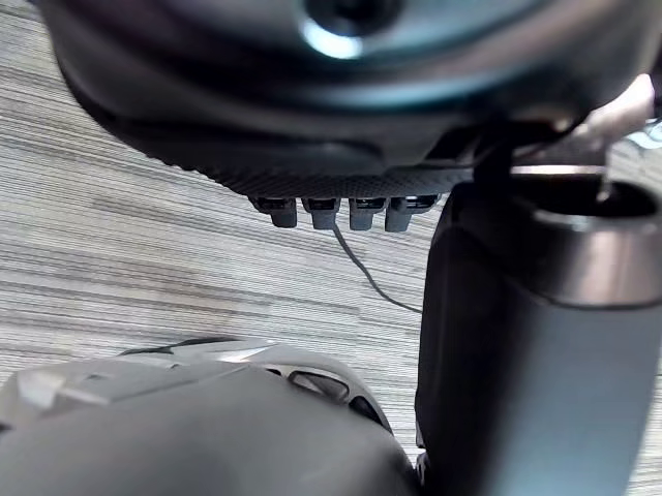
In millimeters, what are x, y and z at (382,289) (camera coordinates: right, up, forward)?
(88, -55, 692)

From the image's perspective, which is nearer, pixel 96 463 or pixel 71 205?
pixel 96 463

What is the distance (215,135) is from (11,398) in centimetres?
39.1

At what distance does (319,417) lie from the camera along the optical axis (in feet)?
0.48

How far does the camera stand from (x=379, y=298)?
0.69 m

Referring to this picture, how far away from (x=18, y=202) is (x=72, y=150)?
0.11 metres

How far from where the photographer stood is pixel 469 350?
4.5 centimetres

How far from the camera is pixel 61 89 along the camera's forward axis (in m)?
0.49

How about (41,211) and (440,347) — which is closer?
(440,347)

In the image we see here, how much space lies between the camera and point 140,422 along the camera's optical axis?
0.08m

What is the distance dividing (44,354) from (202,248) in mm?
284

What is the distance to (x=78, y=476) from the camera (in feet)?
0.25

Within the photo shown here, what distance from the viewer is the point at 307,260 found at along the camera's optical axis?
2.057 ft

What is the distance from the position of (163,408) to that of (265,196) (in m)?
0.07

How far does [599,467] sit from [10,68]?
78.0 centimetres

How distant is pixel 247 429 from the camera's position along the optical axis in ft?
0.32

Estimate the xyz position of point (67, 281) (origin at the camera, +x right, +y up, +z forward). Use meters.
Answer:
(-0.436, -0.025, 0.486)

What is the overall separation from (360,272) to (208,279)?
0.31 meters

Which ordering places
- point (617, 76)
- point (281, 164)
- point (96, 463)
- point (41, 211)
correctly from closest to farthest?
1. point (617, 76)
2. point (281, 164)
3. point (96, 463)
4. point (41, 211)

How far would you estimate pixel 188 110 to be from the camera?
0.161 feet

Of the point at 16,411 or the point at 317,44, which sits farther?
the point at 16,411

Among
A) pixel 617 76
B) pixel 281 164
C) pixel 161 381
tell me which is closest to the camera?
pixel 617 76

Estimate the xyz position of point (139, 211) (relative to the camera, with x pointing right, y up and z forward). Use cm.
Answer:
(-34.1, 9.1, 51.6)
